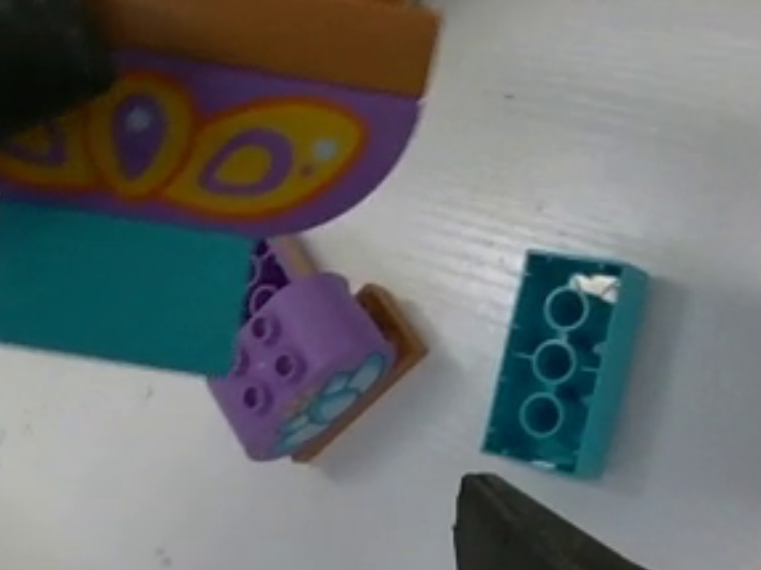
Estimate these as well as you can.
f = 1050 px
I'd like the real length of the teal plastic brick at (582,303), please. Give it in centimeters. ~6.3 centimeters
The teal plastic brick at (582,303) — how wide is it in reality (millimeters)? ~35 millimeters
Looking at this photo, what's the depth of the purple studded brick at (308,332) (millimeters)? ~330 millimeters
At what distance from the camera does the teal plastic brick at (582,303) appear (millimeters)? ~308 millimeters
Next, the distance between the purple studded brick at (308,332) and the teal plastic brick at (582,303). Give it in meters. ~0.083 meters
